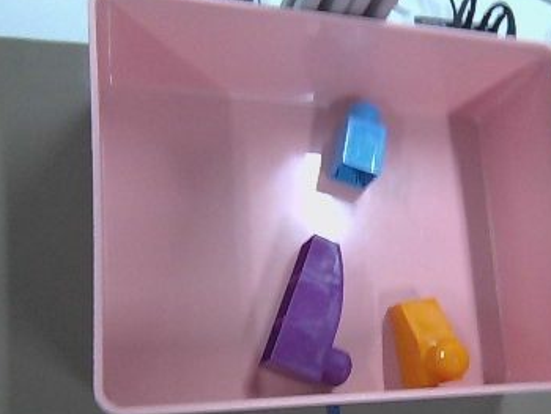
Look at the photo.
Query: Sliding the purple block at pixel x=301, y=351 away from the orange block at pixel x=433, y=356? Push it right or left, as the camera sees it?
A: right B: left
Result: B: left
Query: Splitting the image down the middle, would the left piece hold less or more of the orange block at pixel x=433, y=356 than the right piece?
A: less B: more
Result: A: less
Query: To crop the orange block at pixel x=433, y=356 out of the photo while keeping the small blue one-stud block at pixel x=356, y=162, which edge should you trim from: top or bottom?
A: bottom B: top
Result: A: bottom
